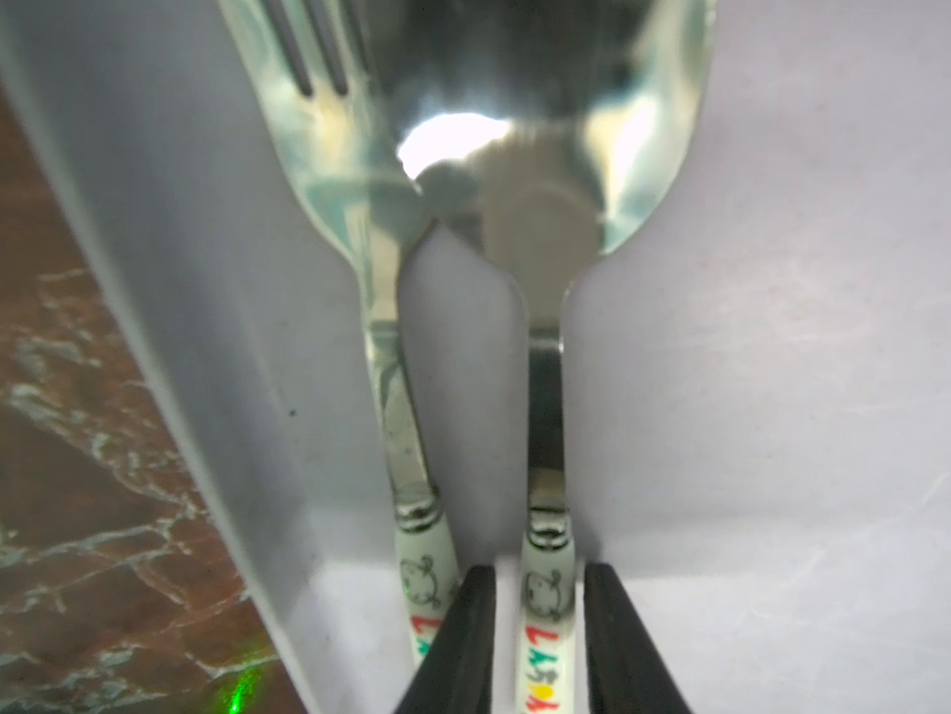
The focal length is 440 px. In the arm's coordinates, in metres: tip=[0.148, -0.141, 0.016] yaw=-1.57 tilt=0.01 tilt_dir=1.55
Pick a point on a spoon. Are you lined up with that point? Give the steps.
Spoon: at (537, 117)
Spot straight below the gripper: (538, 580)
Gap right in the picture ≈ 0.000 m
Gap up in the picture ≈ 0.086 m
Picture right, in the arm's axes = (cos(yaw), sin(yaw)) = (cos(-1.57), sin(-1.57)) = (0.001, -1.000)
Picture up, in the arm's axes = (-sin(yaw), cos(yaw)) = (1.000, 0.001)
Move = gap right × picture right + gap up × picture up = 0.000 × (0.001, -1.000) + 0.086 × (1.000, 0.001) = (0.086, 0.000) m
New position = tip + move = (0.148, -0.141) + (0.086, 0.000) = (0.234, -0.141) m
Distance to move = √(0.086² + 0.000²) = 0.086 m
Lined up (within 0.02 m)? 0.086 ≥ 0.02, so no
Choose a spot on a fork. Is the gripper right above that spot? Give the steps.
Fork: at (321, 117)
Spot straight below the gripper: (538, 580)
Gap right in the picture ≈ -0.028 m
Gap up in the picture ≈ 0.086 m
Picture right, in the arm's axes = (cos(yaw), sin(yaw)) = (cos(-1.57), sin(-1.57)) = (0.001, -1.000)
Picture up, in the arm's axes = (-sin(yaw), cos(yaw)) = (1.000, 0.001)
Move = gap right × picture right + gap up × picture up = -0.028 × (0.001, -1.000) + 0.086 × (1.000, 0.001) = (0.086, 0.028) m
New position = tip + move = (0.148, -0.141) + (0.086, 0.028) = (0.234, -0.113) m
Distance to move = √(0.086² + 0.028²) = 0.090 m
Lined up (within 0.02 m)? 0.090 ≥ 0.02, so no
